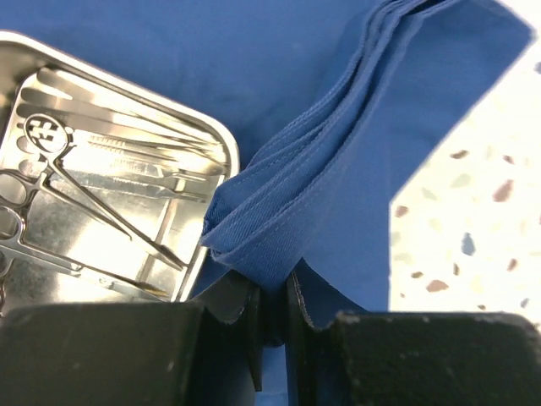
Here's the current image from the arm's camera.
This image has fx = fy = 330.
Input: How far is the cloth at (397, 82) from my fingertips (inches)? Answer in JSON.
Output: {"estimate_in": 6.4}
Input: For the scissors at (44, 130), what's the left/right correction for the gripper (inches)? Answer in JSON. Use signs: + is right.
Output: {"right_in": -6.1}
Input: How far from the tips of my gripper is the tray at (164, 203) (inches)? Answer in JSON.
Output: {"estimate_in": 4.8}
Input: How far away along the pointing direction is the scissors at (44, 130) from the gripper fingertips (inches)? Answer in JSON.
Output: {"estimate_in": 3.8}
